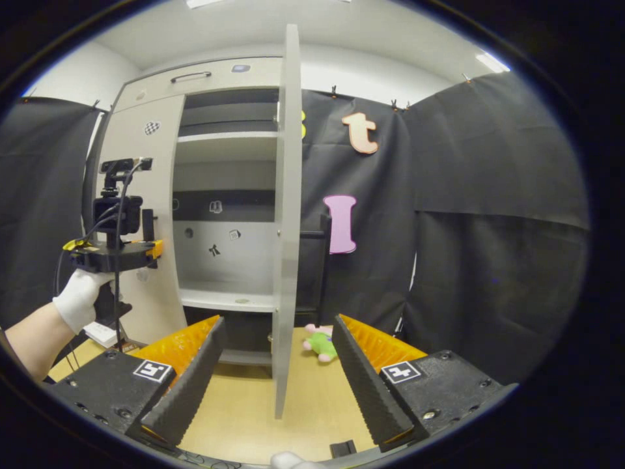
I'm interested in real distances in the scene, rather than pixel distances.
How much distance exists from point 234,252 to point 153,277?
329 millimetres

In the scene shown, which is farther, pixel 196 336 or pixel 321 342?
pixel 321 342

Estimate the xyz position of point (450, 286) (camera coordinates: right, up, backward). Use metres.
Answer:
(0.604, -0.242, -0.731)

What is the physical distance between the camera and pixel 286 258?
0.160 meters

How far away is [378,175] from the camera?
89.9 cm

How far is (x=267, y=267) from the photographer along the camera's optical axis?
2.288 feet

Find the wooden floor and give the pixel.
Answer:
(244, 404)

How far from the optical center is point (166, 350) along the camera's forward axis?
76 millimetres

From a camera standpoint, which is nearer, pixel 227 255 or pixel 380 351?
pixel 380 351

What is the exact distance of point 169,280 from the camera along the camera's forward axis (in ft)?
1.175

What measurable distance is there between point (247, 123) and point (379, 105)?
78.9 centimetres

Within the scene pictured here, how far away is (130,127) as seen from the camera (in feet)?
0.900

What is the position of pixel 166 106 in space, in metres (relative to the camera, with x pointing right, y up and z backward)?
(-0.302, 0.331, -0.290)

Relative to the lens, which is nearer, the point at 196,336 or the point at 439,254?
the point at 196,336

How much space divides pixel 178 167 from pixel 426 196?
1.000 meters

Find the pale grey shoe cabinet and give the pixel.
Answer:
(205, 81)

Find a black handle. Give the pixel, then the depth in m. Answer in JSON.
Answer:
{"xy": [325, 256], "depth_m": 0.186}

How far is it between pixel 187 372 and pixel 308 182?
0.863 metres

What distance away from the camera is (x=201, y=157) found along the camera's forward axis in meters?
0.482

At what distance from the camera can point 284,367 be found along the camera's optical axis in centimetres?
18.9
